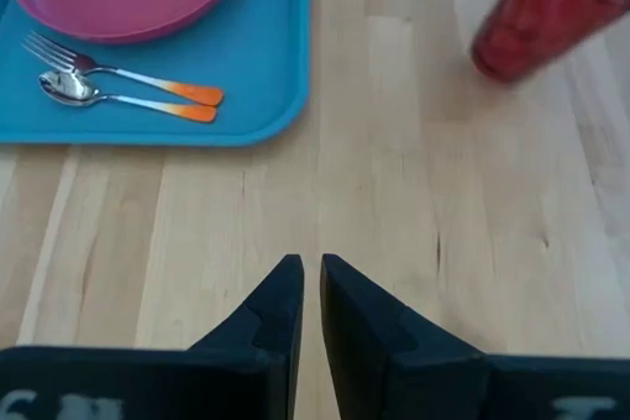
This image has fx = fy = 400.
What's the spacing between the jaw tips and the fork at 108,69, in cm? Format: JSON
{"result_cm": 37.0}
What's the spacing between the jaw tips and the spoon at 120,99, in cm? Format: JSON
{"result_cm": 33.8}
